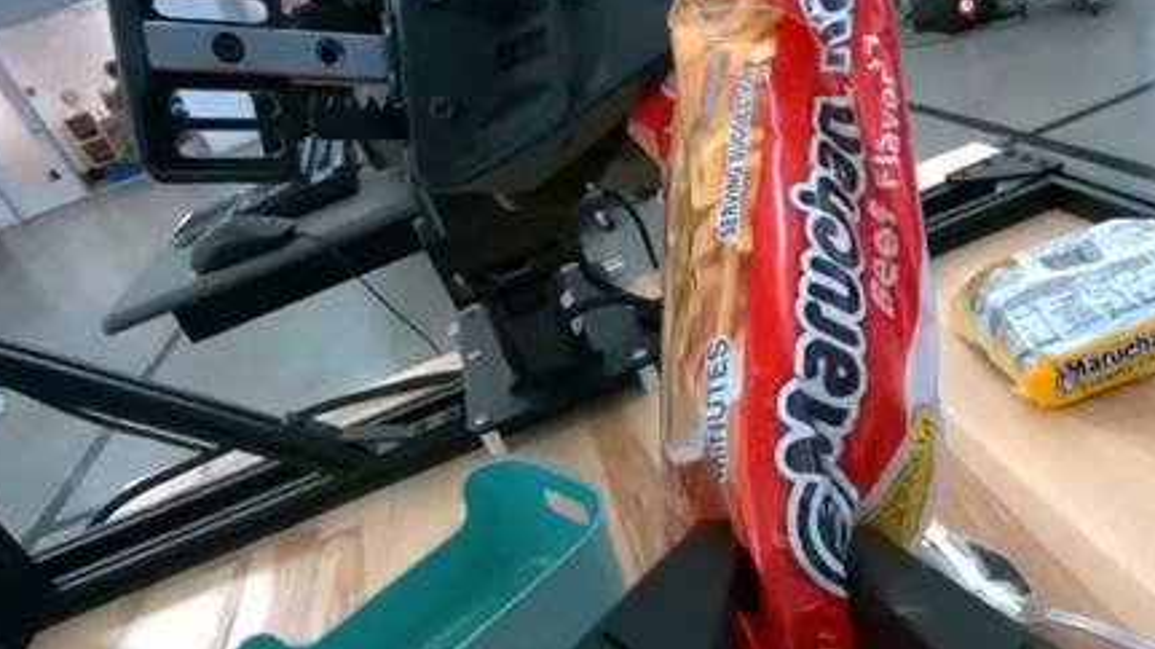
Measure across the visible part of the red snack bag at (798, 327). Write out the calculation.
Physical size ~ 3.4 cm
Edge pixels: (665, 327), (933, 327)
Apparent size = 933 - 665 = 268 px
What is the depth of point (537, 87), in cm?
18.2
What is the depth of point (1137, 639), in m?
0.304
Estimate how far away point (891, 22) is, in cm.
11.1
